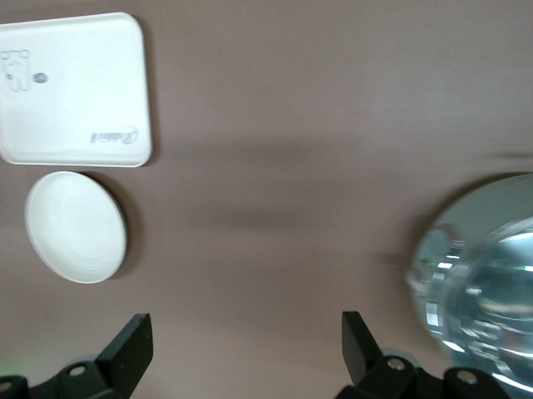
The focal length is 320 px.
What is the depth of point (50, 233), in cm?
58.6
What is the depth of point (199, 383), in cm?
58.3
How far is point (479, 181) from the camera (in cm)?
39.0
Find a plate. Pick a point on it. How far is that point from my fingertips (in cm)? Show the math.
Where the fingertips would meet: pixel (247, 317), depth ≈ 16.4 cm
Plate: pixel (75, 220), depth ≈ 57.1 cm
Ahead = object depth - fingertip depth = 57.1 - 16.4 = 40.7 cm
Right of the fingertips ≈ -33.4 cm
Down from the fingertips ≈ -2.4 cm
Straight-line distance = √(ahead² + right² + down²) = √(40.7² + (-33.4)² + (-2.4)²) = 52.7 cm
